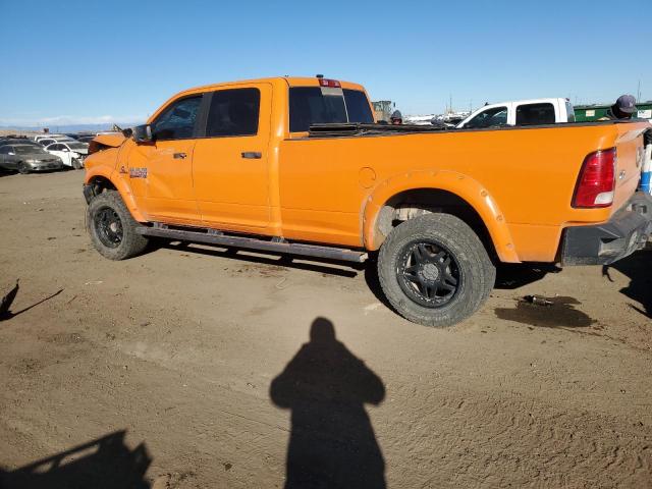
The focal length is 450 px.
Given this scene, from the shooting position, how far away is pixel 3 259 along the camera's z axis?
654 centimetres

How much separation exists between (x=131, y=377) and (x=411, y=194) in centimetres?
261

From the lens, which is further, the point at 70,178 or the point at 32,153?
the point at 32,153

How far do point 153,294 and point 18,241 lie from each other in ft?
14.4

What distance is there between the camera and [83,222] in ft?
29.7

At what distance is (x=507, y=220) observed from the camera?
3.29m

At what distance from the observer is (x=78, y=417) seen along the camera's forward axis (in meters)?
2.76

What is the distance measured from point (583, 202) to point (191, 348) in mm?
3066

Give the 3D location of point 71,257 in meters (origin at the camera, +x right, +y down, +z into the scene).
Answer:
(-3.67, 0.18, 6.48)

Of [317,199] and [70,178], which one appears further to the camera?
[70,178]

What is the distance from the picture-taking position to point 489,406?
2.71m

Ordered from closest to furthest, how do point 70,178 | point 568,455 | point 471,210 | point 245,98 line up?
point 568,455, point 471,210, point 245,98, point 70,178

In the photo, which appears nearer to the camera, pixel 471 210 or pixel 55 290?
pixel 471 210

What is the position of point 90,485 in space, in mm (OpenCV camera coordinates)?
(-1166, 1191, 2221)

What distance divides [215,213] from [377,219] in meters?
1.97

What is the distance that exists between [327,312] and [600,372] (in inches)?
86.2

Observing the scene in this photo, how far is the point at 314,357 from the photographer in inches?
134

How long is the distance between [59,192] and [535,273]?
14421mm

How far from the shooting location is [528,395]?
2803 millimetres

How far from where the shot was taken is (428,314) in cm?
376

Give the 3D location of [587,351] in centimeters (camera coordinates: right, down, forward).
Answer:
(192, 79, 330)

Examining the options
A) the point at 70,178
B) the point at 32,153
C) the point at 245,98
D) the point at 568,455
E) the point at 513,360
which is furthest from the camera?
the point at 32,153

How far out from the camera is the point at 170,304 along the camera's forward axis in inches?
179
